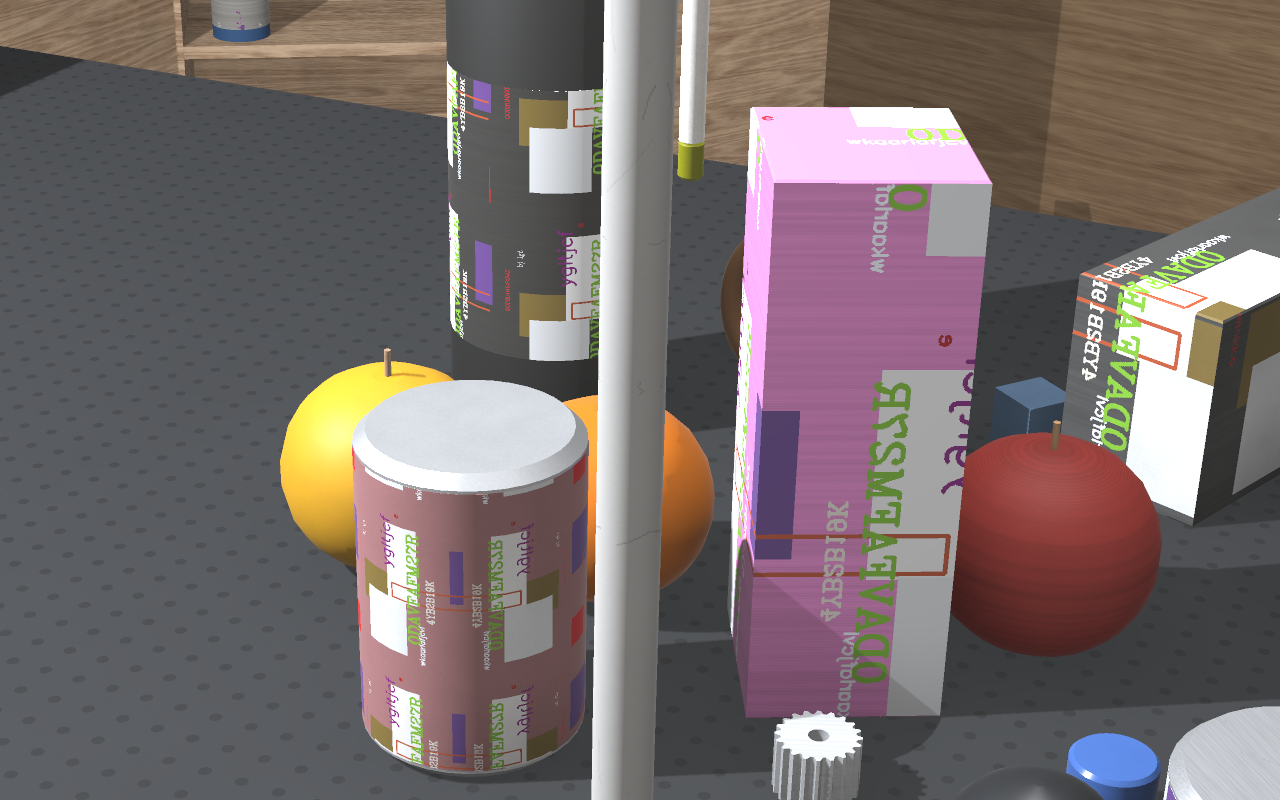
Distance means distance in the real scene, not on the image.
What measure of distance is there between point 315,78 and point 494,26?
80.59 inches

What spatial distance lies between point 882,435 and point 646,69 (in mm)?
245

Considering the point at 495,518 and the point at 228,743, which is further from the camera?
the point at 228,743

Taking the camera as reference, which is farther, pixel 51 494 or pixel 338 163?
pixel 338 163

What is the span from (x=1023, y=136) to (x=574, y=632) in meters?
2.918

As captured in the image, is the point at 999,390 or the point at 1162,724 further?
the point at 999,390

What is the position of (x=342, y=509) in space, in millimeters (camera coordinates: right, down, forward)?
(-106, 39, 774)

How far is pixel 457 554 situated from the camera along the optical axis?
0.657 m

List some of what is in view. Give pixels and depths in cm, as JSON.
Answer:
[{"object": "gear", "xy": [816, 758], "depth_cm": 67.7}]

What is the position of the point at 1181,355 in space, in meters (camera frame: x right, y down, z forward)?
(0.209, -0.017, 0.838)

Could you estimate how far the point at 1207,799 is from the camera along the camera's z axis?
637 mm

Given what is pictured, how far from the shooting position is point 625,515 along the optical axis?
516 millimetres

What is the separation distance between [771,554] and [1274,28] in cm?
270.3

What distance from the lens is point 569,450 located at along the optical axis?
2.192 ft

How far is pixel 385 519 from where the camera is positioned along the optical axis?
66.2 centimetres

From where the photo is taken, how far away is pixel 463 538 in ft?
2.148

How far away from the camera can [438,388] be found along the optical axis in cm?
70.3

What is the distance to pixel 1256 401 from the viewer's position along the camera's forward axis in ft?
2.830
